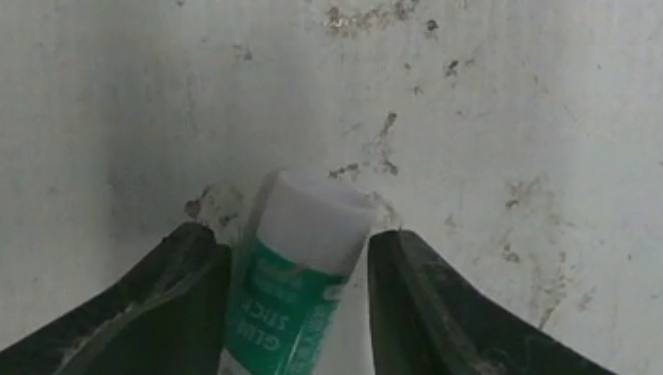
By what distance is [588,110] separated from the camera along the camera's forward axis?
0.562ft

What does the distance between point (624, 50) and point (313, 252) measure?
8.0 cm

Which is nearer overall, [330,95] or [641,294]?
[330,95]

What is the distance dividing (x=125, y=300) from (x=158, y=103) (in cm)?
5.6

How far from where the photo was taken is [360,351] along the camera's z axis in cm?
17.5

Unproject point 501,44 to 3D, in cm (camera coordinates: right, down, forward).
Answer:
(3.3, -2.8, 16.2)

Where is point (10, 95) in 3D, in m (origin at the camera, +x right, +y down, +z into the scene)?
(-0.056, -0.016, 0.141)

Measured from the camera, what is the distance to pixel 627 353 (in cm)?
19.4

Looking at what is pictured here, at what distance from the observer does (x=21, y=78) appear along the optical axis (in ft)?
0.462

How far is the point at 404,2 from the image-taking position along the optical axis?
154mm

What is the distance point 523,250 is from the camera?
0.178 metres

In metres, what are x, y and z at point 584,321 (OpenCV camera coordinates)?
(0.057, 0.030, 0.188)

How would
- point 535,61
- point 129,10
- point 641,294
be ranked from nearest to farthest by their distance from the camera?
1. point 129,10
2. point 535,61
3. point 641,294

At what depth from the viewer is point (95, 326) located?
3.62 inches

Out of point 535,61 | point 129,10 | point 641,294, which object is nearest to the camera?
point 129,10

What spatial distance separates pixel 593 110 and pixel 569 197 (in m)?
0.019

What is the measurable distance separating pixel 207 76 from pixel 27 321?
57mm

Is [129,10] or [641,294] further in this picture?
[641,294]

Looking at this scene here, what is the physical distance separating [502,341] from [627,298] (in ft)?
0.361

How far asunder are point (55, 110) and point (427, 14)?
7.1 cm

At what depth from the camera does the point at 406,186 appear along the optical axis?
0.166 meters

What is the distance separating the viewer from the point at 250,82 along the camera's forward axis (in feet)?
0.496

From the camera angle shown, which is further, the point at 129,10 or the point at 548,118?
the point at 548,118
